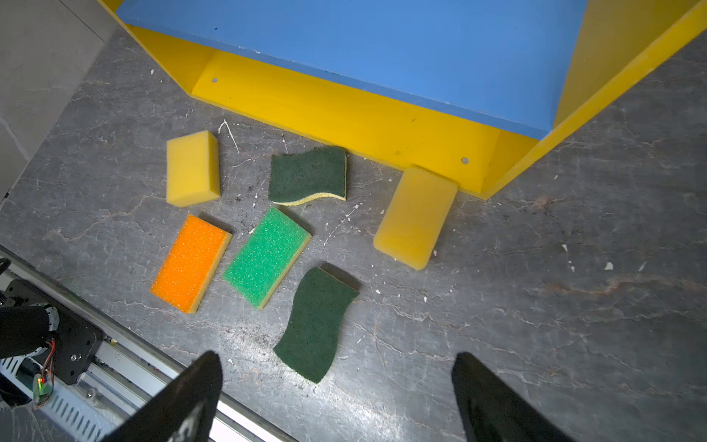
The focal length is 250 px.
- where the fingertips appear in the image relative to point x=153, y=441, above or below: above
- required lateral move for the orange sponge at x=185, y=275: left
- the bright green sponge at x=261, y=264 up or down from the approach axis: down
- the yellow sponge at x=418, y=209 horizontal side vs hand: right
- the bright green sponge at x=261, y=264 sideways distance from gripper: left 0.100 metres
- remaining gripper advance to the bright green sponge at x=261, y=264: 0.211 metres
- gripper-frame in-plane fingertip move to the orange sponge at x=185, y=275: left 0.210 metres and down 0.131 metres
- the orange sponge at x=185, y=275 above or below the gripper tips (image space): above
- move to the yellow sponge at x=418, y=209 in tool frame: right 0.104 metres, down 0.042 metres and forward 0.223 metres
